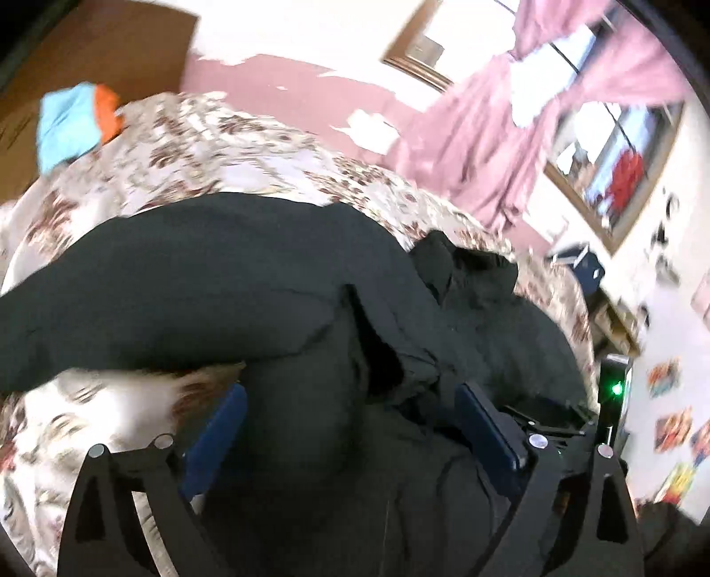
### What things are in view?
Black garment, patterned bedspread, curtains, window, gripper, wall pictures

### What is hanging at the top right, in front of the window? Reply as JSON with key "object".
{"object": "pink curtain"}

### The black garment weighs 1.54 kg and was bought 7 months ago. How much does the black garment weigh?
The black garment weighs 1.54 kg.

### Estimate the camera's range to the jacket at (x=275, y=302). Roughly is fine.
176 mm

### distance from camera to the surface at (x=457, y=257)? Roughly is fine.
469 mm

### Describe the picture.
A black garment lies spread on a floral bedspread in a room with a curtained window, with a dark gripper in the foreground.

